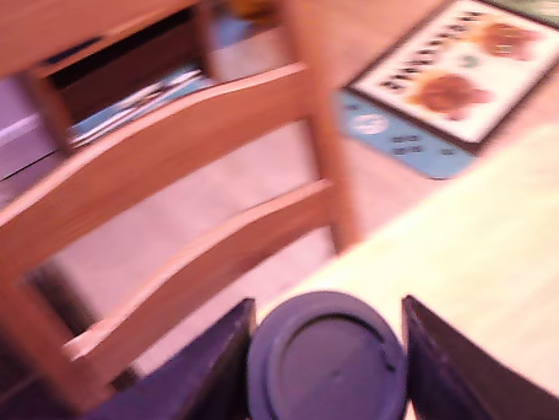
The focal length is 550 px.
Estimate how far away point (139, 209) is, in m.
1.334
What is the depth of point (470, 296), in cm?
32.2
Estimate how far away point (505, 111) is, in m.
1.443
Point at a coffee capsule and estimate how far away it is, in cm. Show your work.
Position in the image: (326, 378)
Edge pixels: (247, 384), (405, 384)
Apparent size = 405 - 247 = 158 px
True size: about 3.2 cm
Depth = focal length * true size / apparent size = 550 * 3.2 / 158 = 11.1 cm
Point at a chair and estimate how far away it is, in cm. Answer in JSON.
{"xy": [129, 175], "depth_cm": 42.0}
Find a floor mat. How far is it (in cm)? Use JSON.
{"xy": [460, 64], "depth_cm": 158.0}
